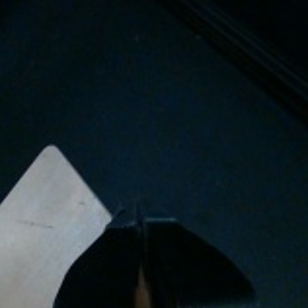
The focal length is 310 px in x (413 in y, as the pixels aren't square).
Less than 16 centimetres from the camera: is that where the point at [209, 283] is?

yes

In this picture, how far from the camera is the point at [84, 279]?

8.1 centimetres

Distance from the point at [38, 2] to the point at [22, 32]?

3.2 centimetres

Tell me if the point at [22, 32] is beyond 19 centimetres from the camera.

yes

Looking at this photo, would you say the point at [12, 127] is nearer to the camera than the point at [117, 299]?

no

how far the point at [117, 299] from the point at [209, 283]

2.4 centimetres

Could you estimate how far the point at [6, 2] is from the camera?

33.7 centimetres

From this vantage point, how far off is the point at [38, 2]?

33.4 centimetres

